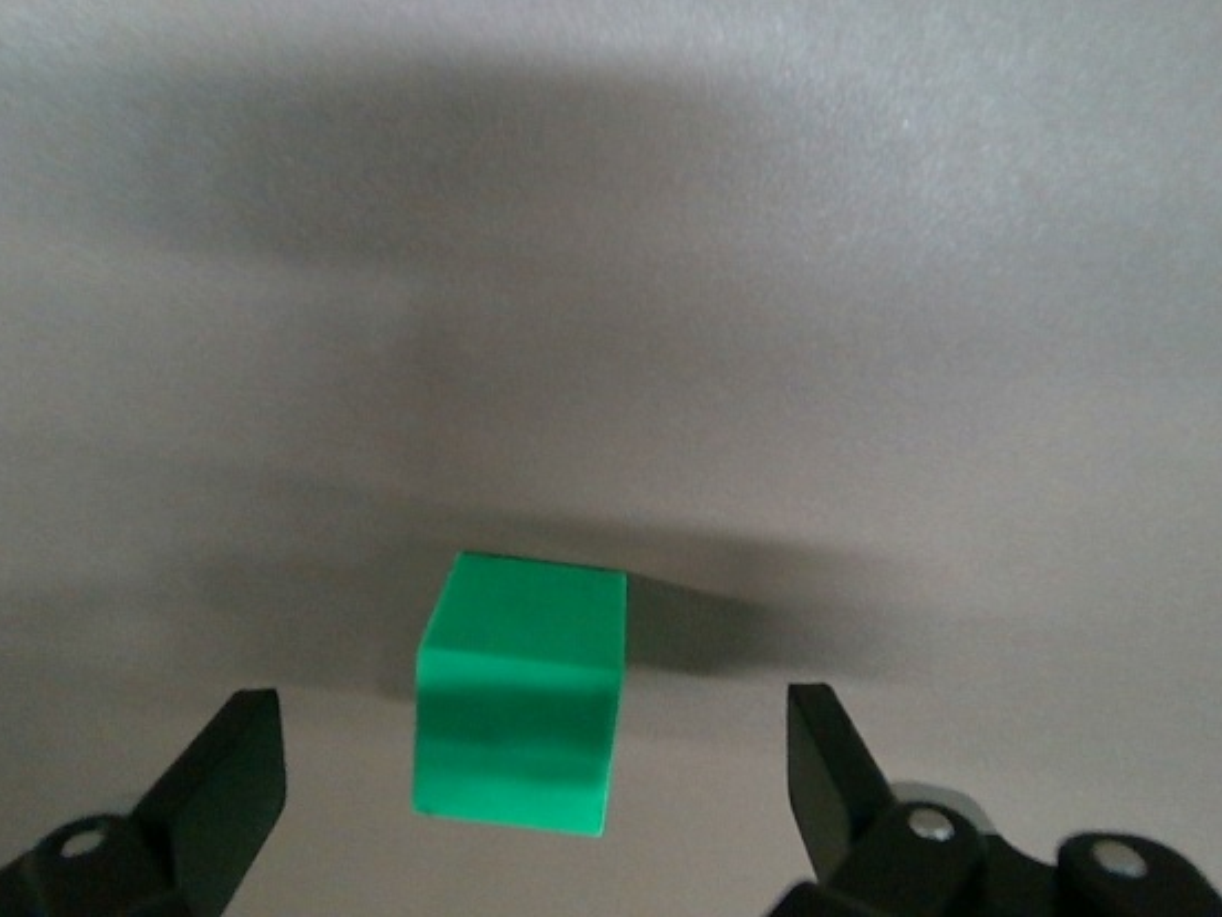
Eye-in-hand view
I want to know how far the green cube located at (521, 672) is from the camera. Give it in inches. 6 in
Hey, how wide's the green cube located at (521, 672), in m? 0.04 m
